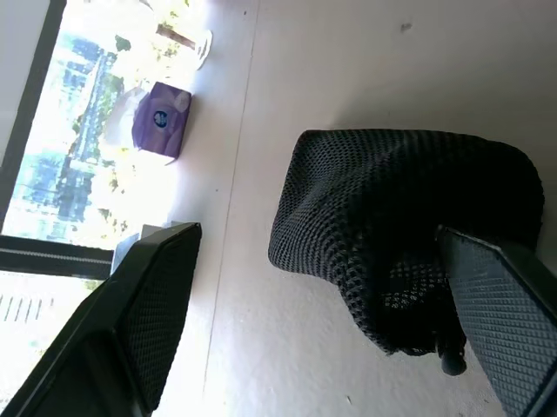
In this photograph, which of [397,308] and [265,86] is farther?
[265,86]

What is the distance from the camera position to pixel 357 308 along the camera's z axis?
95 mm

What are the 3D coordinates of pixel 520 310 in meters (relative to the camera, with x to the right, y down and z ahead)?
(0.046, 0.019, 0.065)

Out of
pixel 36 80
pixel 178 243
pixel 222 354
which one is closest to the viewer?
pixel 178 243

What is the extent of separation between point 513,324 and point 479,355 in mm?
16

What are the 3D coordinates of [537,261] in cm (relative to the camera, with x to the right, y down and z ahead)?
(5.2, 1.0, 6.8)

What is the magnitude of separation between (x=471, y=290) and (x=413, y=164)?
0.119 feet

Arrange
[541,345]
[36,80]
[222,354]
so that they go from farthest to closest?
[36,80] → [222,354] → [541,345]

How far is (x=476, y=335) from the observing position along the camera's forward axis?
80 millimetres

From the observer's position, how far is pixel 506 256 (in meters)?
0.070

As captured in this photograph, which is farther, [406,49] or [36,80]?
[36,80]

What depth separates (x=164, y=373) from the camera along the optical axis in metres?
0.074

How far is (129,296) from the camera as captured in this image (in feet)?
0.205

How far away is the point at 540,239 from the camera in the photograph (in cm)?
10.7

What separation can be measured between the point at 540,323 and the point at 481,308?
0.017 meters

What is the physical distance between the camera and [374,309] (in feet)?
0.310

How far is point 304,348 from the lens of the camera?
185 millimetres

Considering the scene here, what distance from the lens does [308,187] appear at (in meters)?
0.168

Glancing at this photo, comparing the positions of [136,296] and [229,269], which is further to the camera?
[229,269]

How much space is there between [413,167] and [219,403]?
0.759 ft

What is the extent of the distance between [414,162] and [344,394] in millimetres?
115

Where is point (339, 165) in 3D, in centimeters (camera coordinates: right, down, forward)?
(2.6, -1.9, 14.7)

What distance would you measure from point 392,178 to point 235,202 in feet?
0.735
